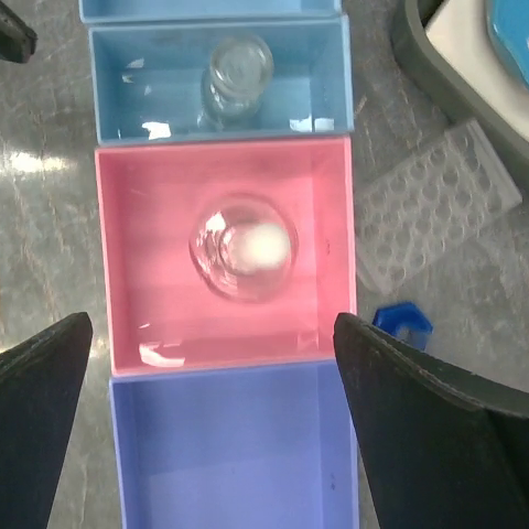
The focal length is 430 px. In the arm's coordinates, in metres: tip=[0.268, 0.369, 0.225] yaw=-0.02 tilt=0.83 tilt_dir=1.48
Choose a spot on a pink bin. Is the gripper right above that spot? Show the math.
Pink bin: pixel (171, 324)
Going straight down, the gripper lands at: (195, 282)
Error right in the picture ≈ -0.020 m
Error up in the picture ≈ -0.034 m
Picture right, in the arm's axes = (cos(yaw), sin(yaw)) = (cos(-0.02), sin(-0.02)) = (1.000, -0.020)
Picture up, in the arm's axes = (-sin(yaw), cos(yaw)) = (0.020, 1.000)
Move = error right × picture right + error up × picture up = -0.020 × (1.000, -0.020) + (-0.034) × (0.020, 1.000) = (-0.021, -0.034) m
Target = tip + move = (0.268, 0.369) + (-0.021, -0.034) = (0.247, 0.335) m
Distance to move = √((-0.021)² + (-0.034)²) = 0.040 m
Lined up (within 0.02 m)? 0.040 ≥ 0.02, so no
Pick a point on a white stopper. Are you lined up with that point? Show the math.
White stopper: pixel (261, 247)
Going straight down, the gripper lands at: (195, 282)
Error right in the picture ≈ 0.034 m
Error up in the picture ≈ 0.027 m
Picture right, in the arm's axes = (cos(yaw), sin(yaw)) = (cos(-0.02), sin(-0.02)) = (1.000, -0.020)
Picture up, in the arm's axes = (-sin(yaw), cos(yaw)) = (0.020, 1.000)
Move = error right × picture right + error up × picture up = 0.034 × (1.000, -0.020) + 0.027 × (0.020, 1.000) = (0.035, 0.026) m
Target = tip + move = (0.268, 0.369) + (0.035, 0.026) = (0.303, 0.395) m
Distance to move = √(0.035² + 0.026²) = 0.044 m
Lined up (within 0.02 m)? 0.044 ≥ 0.02, so no
